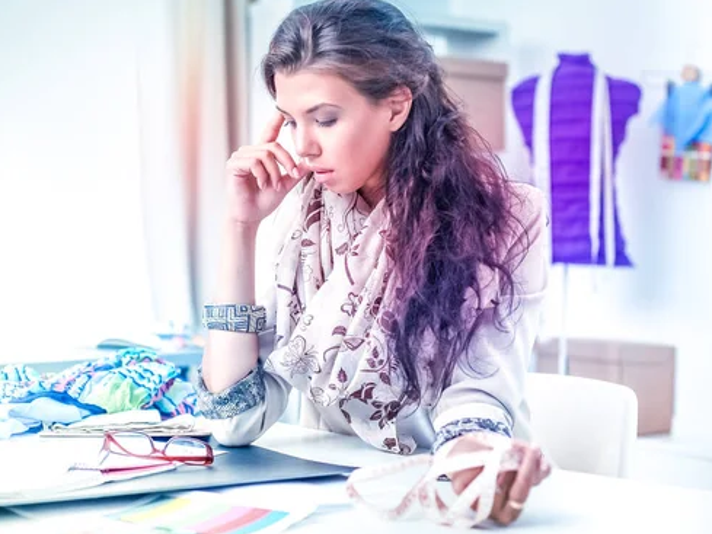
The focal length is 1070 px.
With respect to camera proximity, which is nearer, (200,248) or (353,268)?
(353,268)

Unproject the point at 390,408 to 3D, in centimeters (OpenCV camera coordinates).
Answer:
(4, 18, 135)

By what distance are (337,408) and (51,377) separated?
46 cm

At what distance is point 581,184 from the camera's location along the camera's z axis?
10.5 feet

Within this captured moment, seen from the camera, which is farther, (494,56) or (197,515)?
(494,56)

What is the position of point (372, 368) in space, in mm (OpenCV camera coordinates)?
(20, 125, 1316)

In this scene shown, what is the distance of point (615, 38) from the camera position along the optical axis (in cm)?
346

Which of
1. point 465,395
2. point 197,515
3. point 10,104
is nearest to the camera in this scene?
point 197,515

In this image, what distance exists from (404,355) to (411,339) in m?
0.02

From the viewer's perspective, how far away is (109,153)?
2.95m

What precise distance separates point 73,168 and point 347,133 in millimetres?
1701

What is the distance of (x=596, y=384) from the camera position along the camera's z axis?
1.46 m

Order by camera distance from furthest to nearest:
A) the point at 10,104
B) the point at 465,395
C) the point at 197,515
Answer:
the point at 10,104 → the point at 465,395 → the point at 197,515

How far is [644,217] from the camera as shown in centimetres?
339

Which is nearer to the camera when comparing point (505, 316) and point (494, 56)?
point (505, 316)

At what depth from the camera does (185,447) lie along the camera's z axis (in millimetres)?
1245

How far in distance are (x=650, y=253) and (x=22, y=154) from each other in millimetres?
1909

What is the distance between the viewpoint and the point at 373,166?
137cm

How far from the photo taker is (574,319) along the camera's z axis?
142 inches

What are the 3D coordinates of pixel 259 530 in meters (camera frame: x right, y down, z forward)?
(-0.09, 0.24, 0.96)

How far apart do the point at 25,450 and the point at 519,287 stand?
62 cm

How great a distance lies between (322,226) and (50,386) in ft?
1.53

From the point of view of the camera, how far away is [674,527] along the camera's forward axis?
101cm
